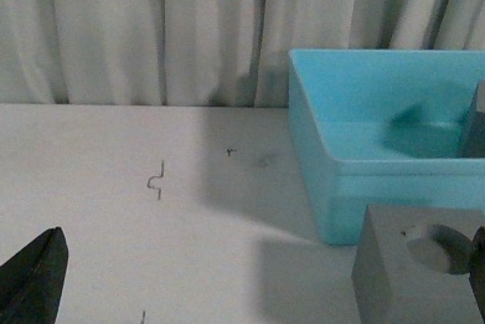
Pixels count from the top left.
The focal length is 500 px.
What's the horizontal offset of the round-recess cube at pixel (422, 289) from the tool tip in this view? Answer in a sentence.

With respect to the gripper tips, the lateral displacement of the round-recess cube at pixel (422, 289) is 13cm right.

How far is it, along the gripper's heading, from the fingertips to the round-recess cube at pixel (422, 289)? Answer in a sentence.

The gripper's remaining advance to be level with the round-recess cube at pixel (422, 289) is 14cm.

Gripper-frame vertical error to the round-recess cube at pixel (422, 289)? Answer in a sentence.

Measured in the wrist cam image, the round-recess cube at pixel (422, 289)'s vertical distance from the end effector's aim line is 18cm down.

